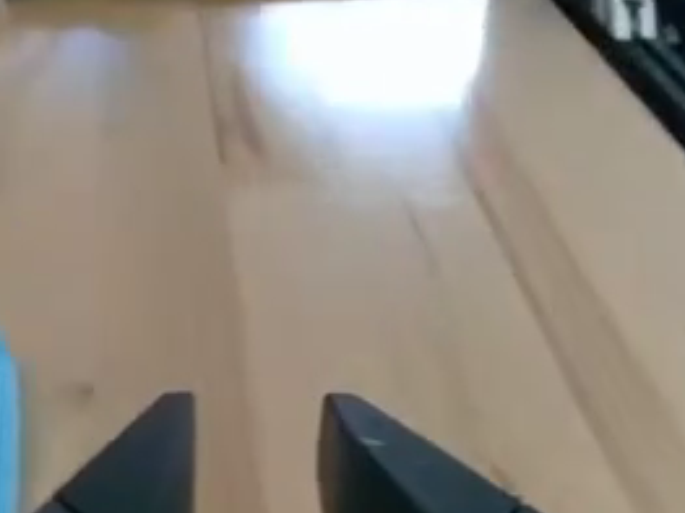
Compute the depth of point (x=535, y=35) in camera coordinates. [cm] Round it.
45

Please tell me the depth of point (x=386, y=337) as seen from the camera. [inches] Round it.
11

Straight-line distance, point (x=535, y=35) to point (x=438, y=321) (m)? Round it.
0.22

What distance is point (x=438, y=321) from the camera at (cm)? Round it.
28

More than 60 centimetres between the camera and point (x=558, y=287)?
nope

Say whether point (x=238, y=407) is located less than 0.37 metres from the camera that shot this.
yep

